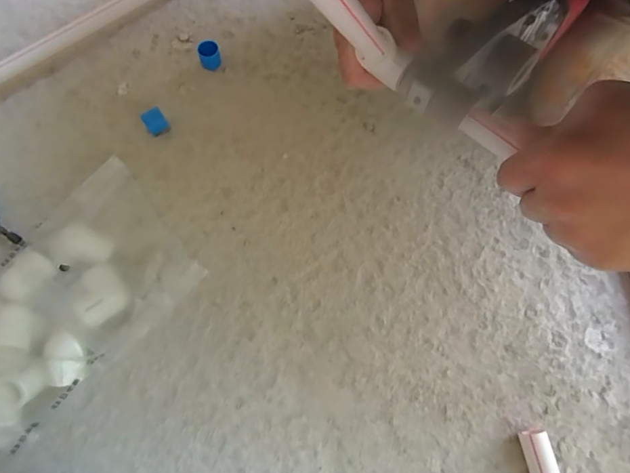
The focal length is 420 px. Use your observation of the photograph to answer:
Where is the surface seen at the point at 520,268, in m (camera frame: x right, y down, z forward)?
(0.187, 0.029, 0.384)

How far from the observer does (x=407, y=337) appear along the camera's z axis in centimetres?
36.6

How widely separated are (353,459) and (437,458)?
2.62 inches

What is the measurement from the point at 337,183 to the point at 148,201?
18.3 centimetres

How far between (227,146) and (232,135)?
0.51 inches

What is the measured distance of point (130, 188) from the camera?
39.9 centimetres

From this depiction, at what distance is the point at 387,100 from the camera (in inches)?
17.21

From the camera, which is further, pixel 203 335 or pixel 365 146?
pixel 365 146

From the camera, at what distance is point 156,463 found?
336 millimetres

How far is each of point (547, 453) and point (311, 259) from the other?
0.774 feet

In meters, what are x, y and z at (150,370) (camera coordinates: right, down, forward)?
(-0.140, 0.114, 0.360)

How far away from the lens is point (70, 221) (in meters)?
0.375

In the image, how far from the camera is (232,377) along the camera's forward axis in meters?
0.355

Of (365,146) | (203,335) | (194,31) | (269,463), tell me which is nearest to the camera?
(269,463)

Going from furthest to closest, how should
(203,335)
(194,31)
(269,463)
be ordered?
(194,31)
(203,335)
(269,463)

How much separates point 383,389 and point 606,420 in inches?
7.05

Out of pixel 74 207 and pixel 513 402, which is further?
pixel 74 207

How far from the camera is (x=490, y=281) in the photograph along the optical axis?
1.251ft

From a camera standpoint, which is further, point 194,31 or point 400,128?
point 194,31

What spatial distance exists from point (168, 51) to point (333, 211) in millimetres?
269

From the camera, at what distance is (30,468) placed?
1.112ft

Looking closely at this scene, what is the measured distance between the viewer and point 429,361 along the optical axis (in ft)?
1.180

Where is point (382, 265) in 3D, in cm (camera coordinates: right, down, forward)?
(6.2, 2.6, 38.7)
